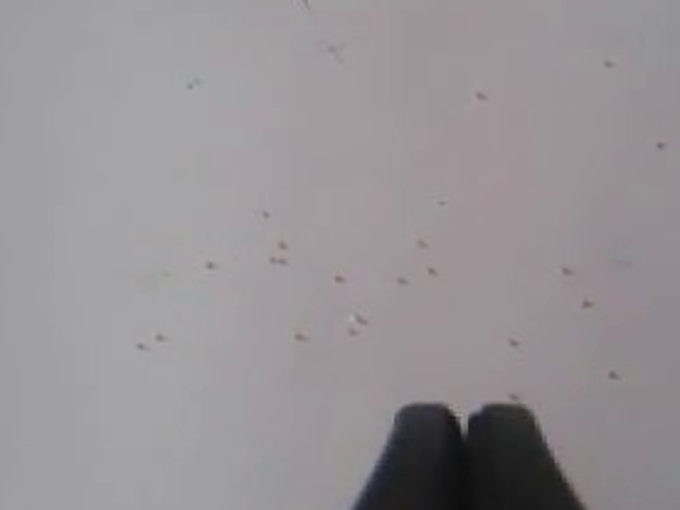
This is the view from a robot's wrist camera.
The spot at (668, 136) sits 11.4 in from the camera.
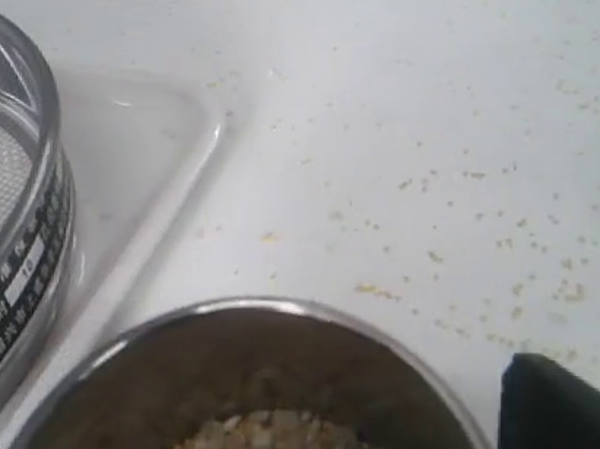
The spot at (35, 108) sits 8.2 in from the camera.
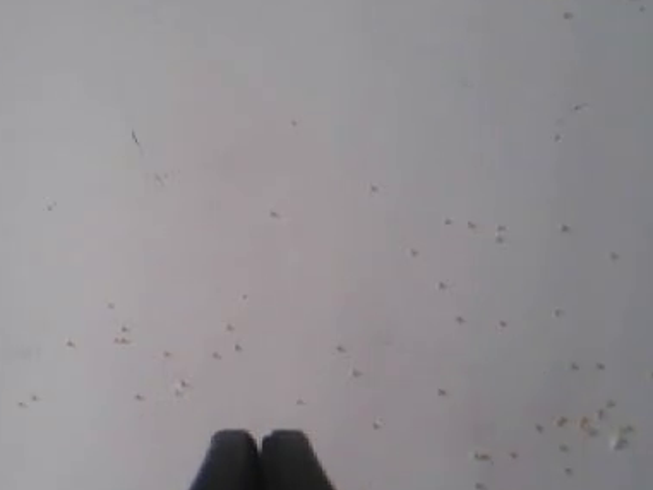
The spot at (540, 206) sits 10.6 in from the camera.
